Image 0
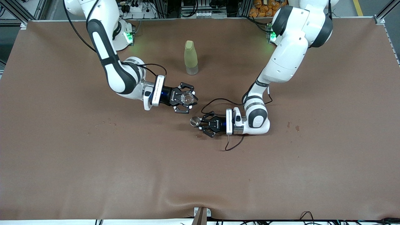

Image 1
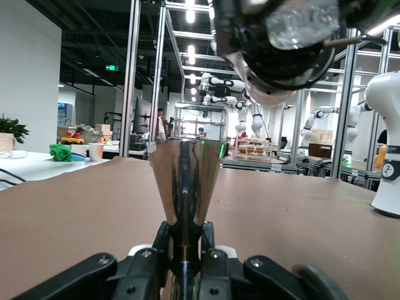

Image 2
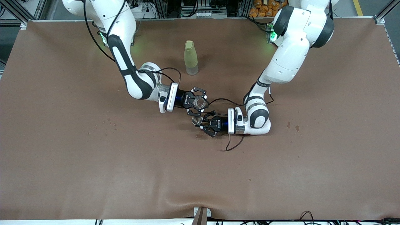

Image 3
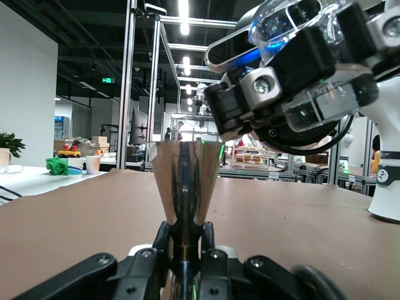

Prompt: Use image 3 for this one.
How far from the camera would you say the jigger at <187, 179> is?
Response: 12.2 cm

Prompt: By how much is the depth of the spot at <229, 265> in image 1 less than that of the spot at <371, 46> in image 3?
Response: 2.2 cm

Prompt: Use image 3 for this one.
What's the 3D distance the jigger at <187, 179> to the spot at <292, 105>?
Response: 9.0 cm

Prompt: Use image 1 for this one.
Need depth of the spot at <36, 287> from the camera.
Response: 9.3 cm

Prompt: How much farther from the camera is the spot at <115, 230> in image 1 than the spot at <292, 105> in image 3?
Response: 23.0 cm

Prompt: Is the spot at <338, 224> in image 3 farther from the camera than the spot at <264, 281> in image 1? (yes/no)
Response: yes

